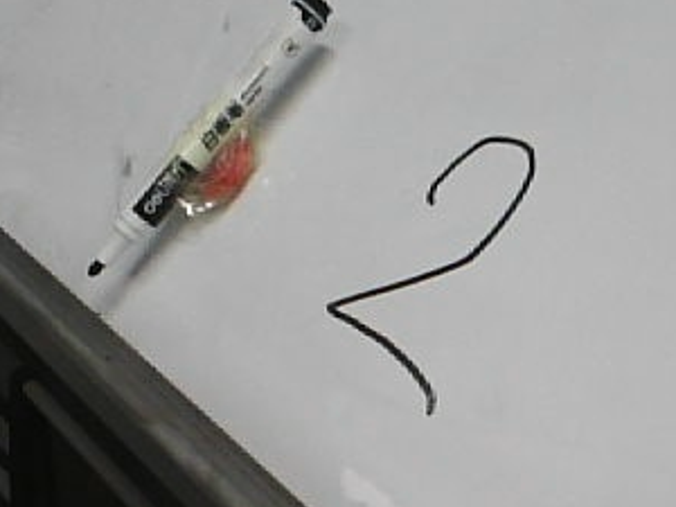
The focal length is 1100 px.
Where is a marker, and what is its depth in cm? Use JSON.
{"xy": [273, 61], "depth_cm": 41.5}
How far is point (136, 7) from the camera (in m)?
0.510
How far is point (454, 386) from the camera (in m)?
0.342
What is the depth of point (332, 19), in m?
0.436
